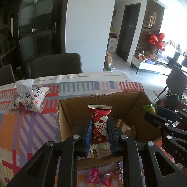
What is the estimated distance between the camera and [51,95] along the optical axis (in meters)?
0.39

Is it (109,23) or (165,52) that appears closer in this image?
(109,23)

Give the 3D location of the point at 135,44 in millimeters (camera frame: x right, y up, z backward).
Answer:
(1109, 1378, -1967)

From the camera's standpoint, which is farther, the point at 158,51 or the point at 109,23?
the point at 158,51

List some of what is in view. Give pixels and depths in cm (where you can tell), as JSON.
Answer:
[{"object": "floral tissue pouch", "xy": [29, 99], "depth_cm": 29.3}, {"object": "red heart-printed snack packet", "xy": [100, 123], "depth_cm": 11.2}, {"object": "wrapped candy", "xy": [118, 171], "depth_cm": 17.7}, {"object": "open cardboard box", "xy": [66, 115], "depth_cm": 22.6}, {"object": "pink packet", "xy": [99, 176]}]

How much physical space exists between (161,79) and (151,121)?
2.96 meters

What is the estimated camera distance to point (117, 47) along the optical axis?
3.06 metres

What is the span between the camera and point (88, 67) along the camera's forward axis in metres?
1.36

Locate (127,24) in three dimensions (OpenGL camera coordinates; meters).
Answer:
(1.093, 2.360, -2.160)

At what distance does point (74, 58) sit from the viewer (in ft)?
1.77

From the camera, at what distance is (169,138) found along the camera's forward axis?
61 millimetres

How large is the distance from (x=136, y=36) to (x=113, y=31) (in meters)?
1.56

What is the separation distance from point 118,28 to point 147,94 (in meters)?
2.70

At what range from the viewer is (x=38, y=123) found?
11.24 inches

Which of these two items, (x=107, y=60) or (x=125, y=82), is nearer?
(x=125, y=82)

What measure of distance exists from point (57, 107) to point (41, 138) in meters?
0.15

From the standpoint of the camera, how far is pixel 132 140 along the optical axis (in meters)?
0.07

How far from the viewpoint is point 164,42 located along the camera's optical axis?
1.72m
